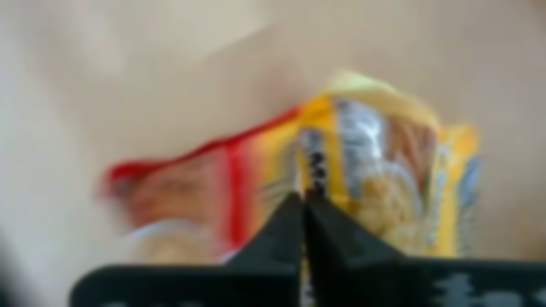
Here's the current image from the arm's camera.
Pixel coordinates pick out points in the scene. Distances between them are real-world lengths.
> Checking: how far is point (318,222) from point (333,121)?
0.045 m.
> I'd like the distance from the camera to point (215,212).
0.160 m.
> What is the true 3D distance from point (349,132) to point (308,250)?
0.046 m.
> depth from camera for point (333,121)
0.109 m.
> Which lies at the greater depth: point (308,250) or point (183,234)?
Point (183,234).
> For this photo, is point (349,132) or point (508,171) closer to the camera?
Point (349,132).
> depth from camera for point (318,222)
0.078 m.
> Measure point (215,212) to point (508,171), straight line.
0.173 m.
